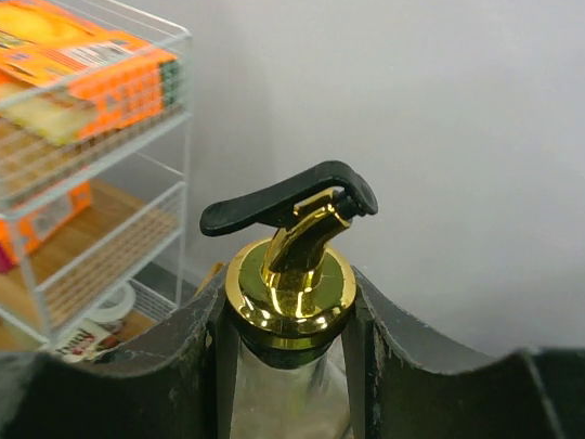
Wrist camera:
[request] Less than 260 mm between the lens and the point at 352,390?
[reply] Yes.
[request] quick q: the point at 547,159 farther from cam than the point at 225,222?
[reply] Yes.
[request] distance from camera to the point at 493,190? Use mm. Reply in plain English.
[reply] Maybe 461 mm.
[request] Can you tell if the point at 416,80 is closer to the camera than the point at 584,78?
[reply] No.
